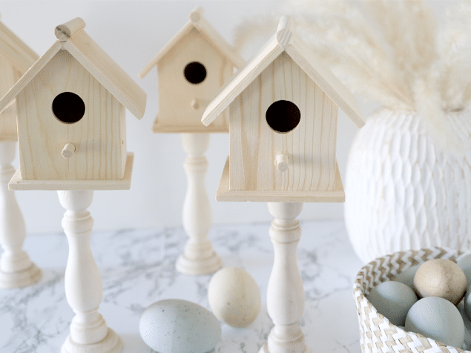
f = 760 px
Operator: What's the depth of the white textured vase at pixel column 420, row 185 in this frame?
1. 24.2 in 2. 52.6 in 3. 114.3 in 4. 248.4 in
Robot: 1
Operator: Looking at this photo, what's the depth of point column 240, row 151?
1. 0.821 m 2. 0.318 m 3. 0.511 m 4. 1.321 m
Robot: 3
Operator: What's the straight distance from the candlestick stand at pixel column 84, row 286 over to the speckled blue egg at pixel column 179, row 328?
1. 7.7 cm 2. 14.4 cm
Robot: 1
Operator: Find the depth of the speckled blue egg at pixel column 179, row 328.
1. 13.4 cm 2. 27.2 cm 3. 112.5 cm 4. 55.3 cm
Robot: 4
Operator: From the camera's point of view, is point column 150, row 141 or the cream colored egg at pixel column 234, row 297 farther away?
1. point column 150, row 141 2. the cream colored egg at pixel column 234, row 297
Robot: 1
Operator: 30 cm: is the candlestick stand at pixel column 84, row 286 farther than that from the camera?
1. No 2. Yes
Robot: 2
